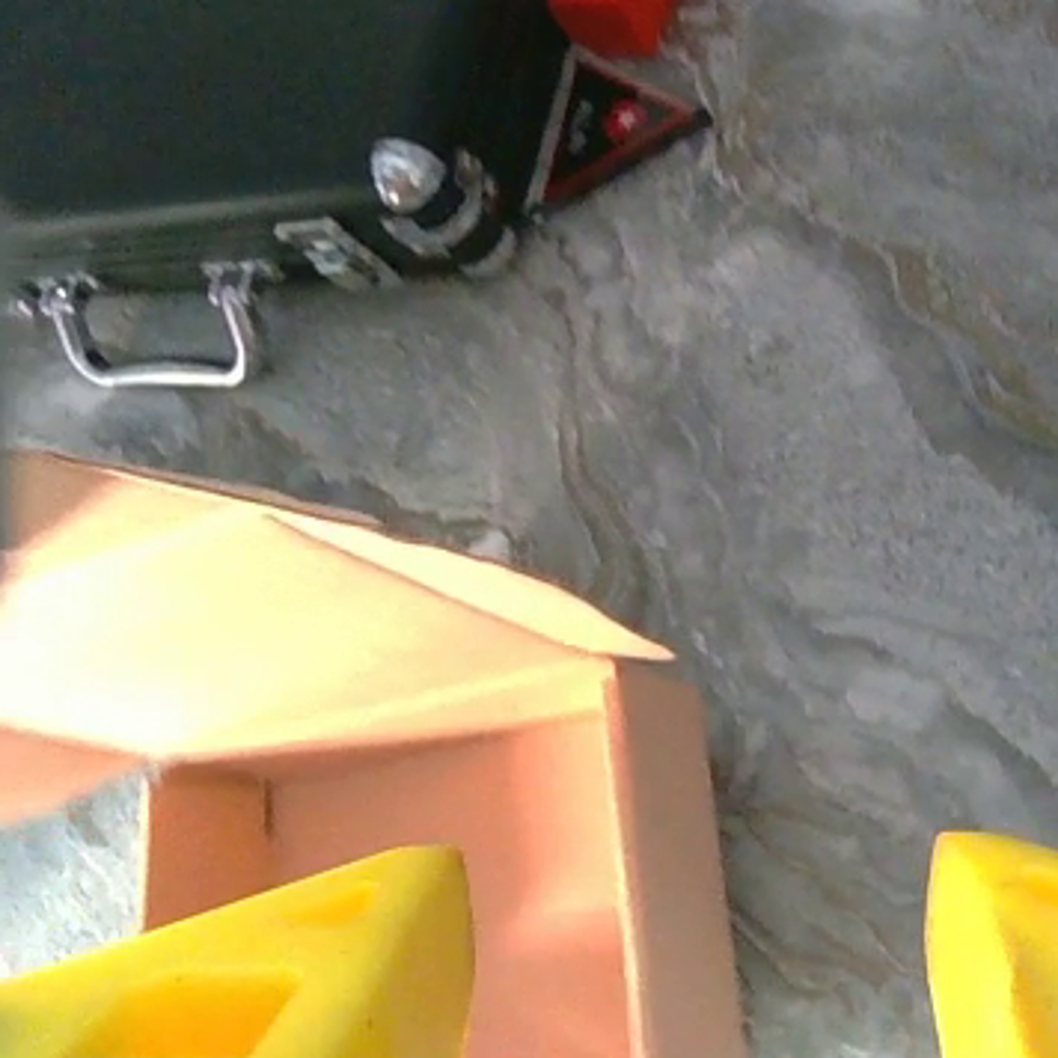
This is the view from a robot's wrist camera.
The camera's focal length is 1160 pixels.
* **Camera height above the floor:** 11 inches.
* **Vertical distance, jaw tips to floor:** 8 inches.
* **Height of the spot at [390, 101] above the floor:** 3 inches.
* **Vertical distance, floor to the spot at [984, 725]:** 0 inches.
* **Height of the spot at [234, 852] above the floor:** 1 inch.
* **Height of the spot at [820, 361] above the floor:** 0 inches.
